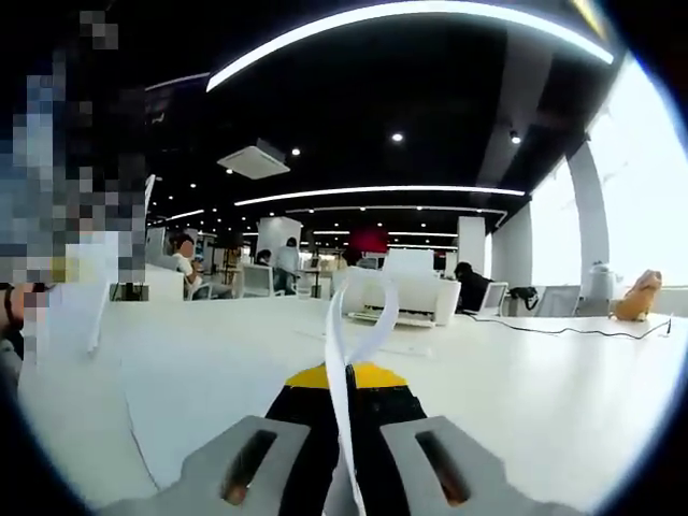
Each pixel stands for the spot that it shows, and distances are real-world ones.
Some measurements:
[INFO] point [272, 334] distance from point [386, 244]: 3.25 meters
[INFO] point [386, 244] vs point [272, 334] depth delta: 3.12 meters
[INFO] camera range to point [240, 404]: 0.18 meters
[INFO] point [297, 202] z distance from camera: 4.84 meters
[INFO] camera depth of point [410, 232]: 5.09 meters
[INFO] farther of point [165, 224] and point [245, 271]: point [165, 224]
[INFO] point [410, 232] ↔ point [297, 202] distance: 2.66 meters
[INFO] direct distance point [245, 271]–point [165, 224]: 4.34 meters
